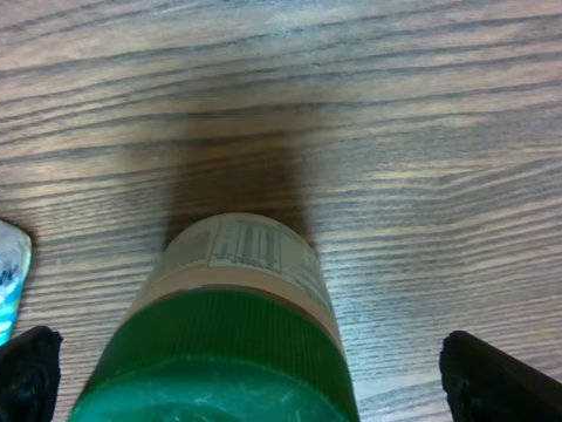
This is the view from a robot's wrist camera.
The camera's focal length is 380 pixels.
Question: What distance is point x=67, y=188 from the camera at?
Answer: 14.2 cm

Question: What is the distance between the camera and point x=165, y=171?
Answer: 14.2 cm

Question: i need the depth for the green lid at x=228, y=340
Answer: 7.6 cm

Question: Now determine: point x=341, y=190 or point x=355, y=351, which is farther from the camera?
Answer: point x=355, y=351

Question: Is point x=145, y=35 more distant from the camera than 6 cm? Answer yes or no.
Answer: yes

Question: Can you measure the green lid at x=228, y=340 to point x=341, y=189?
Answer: 8.5 cm

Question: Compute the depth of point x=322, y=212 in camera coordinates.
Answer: 14.9 cm

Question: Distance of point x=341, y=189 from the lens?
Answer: 14.6 cm

